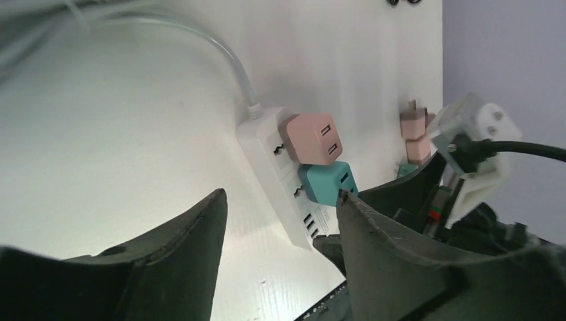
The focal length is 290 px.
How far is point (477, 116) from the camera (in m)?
0.16
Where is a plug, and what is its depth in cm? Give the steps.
Location: (325, 180)
Endpoints: (304, 187), (354, 181)
Span in pixels = √((354 - 304)² + (187 - 181)²) = 50 px
Real span ≈ 4.8 cm
Distance from the camera = focal length × real span / span in pixels = 290 × 4.8 / 50 = 27.8 cm
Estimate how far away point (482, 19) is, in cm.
57.3
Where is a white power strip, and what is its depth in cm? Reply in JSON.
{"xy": [307, 217], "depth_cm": 29.3}
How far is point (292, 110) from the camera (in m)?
0.31
